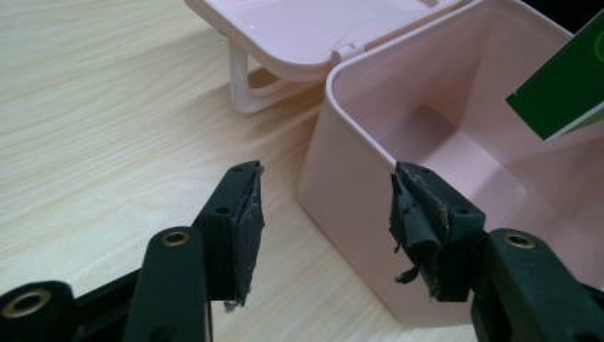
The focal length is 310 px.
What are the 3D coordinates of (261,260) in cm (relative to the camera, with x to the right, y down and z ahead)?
(-3.0, 6.8, 23.3)

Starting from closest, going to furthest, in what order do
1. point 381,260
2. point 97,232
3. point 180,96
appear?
point 381,260, point 97,232, point 180,96

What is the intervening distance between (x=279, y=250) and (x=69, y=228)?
15.3 centimetres

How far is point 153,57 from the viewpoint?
31.7cm

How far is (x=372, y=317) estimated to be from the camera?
226 mm

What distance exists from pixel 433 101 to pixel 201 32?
10.72 inches

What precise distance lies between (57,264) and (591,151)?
1.361ft

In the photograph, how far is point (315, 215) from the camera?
0.243 m

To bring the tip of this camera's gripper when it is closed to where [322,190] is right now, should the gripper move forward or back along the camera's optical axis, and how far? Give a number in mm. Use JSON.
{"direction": "forward", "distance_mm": 98}

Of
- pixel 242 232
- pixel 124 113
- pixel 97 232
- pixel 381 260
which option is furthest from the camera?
pixel 124 113

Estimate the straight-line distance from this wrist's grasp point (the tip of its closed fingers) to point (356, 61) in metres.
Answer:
0.095

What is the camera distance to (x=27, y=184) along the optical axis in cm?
23.1

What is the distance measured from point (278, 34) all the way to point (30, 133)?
0.219m

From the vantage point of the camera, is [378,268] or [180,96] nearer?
[378,268]

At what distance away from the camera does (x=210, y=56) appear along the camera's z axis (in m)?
0.332

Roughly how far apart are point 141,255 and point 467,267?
215mm

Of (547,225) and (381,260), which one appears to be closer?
(381,260)

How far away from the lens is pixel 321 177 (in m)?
0.202

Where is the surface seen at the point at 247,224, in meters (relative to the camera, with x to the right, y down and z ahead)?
(-0.014, 0.014, 0.082)

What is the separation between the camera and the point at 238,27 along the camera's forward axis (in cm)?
19.2

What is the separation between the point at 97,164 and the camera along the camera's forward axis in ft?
0.816

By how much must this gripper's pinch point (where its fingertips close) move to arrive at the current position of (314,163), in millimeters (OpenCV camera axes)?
(-2, -11, 89)

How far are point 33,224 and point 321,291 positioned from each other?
0.696 feet

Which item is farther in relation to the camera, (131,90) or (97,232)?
(131,90)

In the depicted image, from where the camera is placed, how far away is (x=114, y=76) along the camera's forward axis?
296 millimetres

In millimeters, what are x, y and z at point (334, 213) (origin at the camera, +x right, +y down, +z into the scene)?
(23, 30, 216)

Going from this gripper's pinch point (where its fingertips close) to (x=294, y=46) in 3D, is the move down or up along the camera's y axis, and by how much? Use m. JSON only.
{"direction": "up", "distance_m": 0.095}
